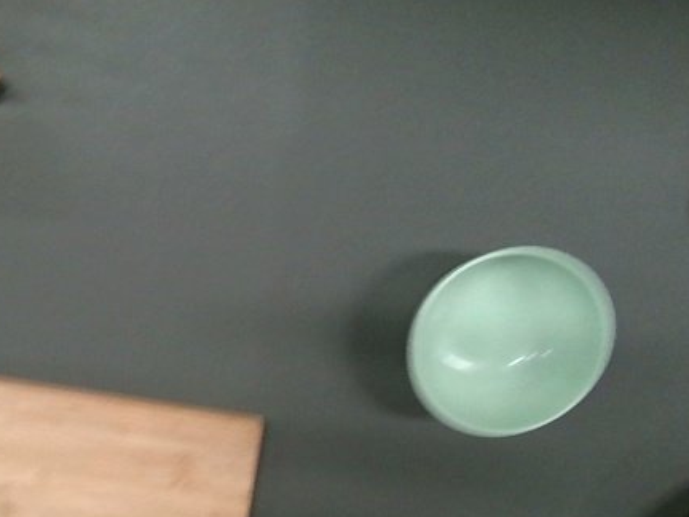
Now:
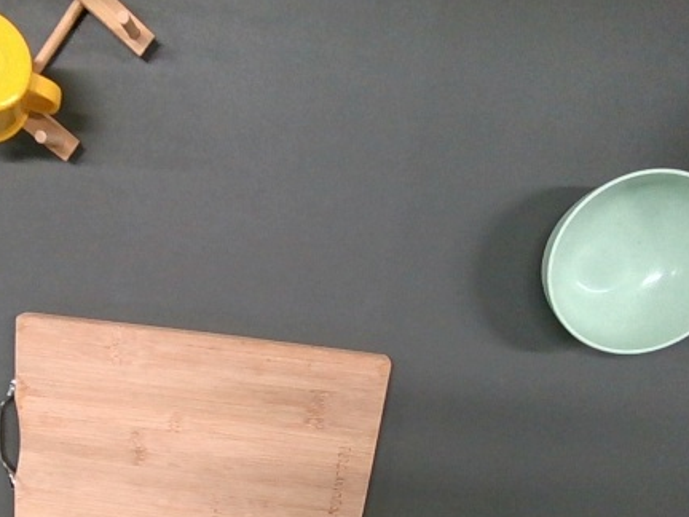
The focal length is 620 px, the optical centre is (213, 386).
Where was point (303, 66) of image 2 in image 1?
[162, 114]
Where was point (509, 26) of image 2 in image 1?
[381, 80]
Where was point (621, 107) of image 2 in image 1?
[499, 171]
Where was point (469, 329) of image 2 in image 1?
[344, 393]
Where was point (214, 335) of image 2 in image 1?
[78, 393]
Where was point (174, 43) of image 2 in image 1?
[22, 84]
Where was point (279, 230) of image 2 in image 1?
[143, 286]
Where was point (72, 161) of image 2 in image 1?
out of view
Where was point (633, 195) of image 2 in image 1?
[502, 272]
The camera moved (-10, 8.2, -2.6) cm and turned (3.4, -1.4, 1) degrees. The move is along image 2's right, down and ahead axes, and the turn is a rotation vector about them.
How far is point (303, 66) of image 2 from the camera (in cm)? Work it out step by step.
In image 1: (162, 114)
Lens distortion: small
Corrected for the turn = (162, 114) rotated by (-3.4, 1.4, -1) degrees = (174, 158)
Parallax in x = 174 − 303 = -129 px
Pixels from centre = 174 − 213 = -39 px
Depth = (focal length × move right − pixels from centre × move ahead) / parallax = (620 × (-10) − (-39) × (-2.6)) / (-129) = (-6200 − 101.4) / (-129) = -6301.4 / (-129) = 48.8 cm
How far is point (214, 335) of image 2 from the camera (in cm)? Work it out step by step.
In image 1: (78, 393)
Lens distortion: small
Corrected for the turn = (78, 393) rotated by (-3.4, 1.4, -1) degrees = (94, 432)
Parallax in x = 94 − 214 = -120 px
Pixels from centre = 94 − 213 = -119 px
Depth = (focal length × move right − pixels from centre × move ahead) / parallax = (620 × (-10) − (-119) × (-2.6)) / (-120) = (-6200 − 309.4) / (-120) = -6509.4 / (-120) = 54.2 cm
